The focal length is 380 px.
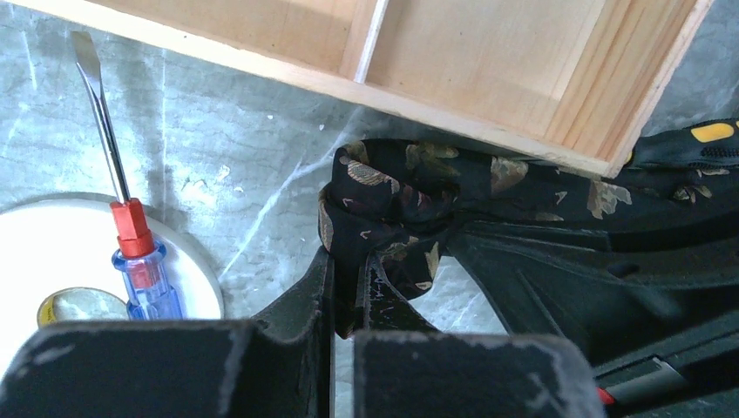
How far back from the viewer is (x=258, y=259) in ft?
0.63

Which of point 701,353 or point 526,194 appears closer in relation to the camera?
point 701,353

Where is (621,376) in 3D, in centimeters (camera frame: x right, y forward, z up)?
(9.2, 13.5, -6.0)

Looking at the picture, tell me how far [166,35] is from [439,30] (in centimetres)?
10.8

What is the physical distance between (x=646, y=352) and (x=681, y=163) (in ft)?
0.40

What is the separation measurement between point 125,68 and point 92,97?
0.02 meters

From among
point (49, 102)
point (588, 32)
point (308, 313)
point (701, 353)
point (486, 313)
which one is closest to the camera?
point (308, 313)

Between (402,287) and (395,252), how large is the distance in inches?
1.04

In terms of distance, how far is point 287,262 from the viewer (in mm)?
196

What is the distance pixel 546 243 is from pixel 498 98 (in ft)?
0.23

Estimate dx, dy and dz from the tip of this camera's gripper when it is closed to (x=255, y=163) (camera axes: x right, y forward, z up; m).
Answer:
(-0.046, 0.024, 0.040)

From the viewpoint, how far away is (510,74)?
0.573ft

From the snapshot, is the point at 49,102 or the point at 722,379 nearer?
the point at 722,379

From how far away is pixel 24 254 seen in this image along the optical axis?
0.16 m

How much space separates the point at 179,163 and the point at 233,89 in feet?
0.14

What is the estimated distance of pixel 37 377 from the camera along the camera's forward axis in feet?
0.10

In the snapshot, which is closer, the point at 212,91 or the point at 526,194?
the point at 212,91

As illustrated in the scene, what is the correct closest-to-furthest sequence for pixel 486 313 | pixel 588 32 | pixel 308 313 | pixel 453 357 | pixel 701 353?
pixel 453 357, pixel 308 313, pixel 701 353, pixel 588 32, pixel 486 313

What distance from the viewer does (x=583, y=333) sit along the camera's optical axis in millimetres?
149

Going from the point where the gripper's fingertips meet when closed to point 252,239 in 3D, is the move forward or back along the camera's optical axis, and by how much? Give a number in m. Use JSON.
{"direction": "forward", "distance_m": 0.038}

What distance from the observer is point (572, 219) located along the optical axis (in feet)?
0.61

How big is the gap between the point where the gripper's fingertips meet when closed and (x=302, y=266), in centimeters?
5.7

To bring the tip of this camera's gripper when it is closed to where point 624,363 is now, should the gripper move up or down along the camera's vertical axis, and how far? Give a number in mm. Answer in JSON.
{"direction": "down", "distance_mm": 36}

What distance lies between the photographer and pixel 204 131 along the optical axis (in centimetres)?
16.4

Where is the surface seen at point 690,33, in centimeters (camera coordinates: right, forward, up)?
(11.7, 13.5, 6.5)

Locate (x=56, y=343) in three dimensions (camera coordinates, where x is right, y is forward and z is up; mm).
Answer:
(-27, 33, -12)

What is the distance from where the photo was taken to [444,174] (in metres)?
0.17
